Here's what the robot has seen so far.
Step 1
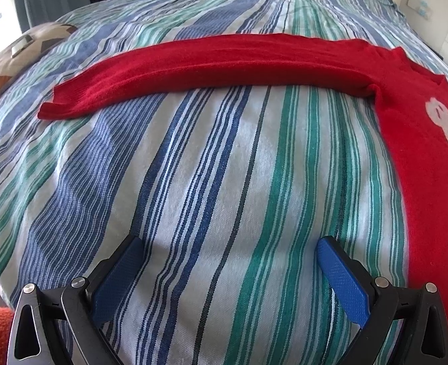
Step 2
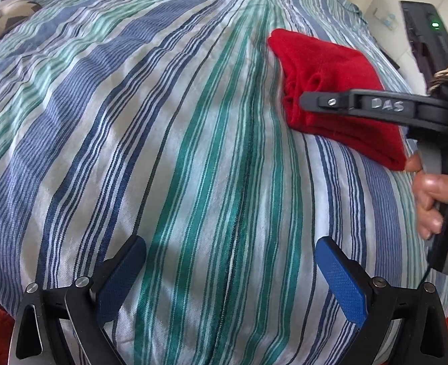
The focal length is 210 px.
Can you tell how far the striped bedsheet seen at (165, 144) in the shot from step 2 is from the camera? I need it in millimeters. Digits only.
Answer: 135
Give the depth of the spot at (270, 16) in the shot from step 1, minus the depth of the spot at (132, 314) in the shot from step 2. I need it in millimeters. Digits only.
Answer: 176
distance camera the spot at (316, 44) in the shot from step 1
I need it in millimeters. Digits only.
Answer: 191
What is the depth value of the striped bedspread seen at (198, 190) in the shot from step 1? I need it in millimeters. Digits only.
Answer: 103
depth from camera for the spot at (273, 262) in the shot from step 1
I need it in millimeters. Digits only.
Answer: 89
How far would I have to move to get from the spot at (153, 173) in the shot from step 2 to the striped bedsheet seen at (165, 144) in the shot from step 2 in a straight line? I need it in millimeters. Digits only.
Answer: 24
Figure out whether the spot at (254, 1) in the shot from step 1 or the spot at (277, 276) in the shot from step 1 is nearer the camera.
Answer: spot at (277, 276) in the shot from step 1
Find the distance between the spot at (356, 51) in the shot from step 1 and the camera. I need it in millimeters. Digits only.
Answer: 191
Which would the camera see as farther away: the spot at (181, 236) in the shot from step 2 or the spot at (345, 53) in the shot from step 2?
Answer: spot at (345, 53) in the shot from step 2
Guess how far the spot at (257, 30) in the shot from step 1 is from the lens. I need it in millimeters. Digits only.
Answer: 214
